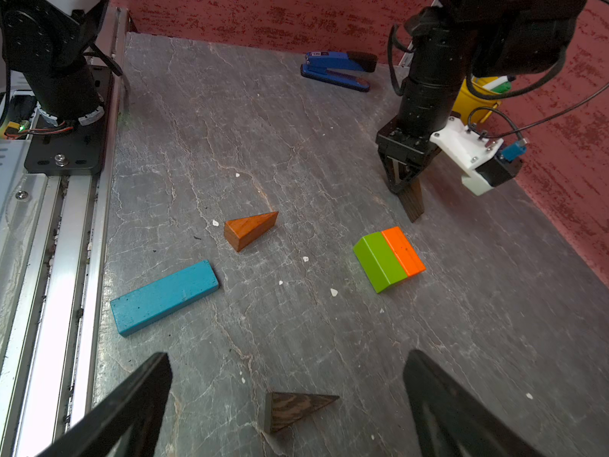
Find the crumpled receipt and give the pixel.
Not visible.

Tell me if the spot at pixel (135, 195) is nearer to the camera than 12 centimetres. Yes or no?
No.

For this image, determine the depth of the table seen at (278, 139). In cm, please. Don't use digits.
Forty-one centimetres.

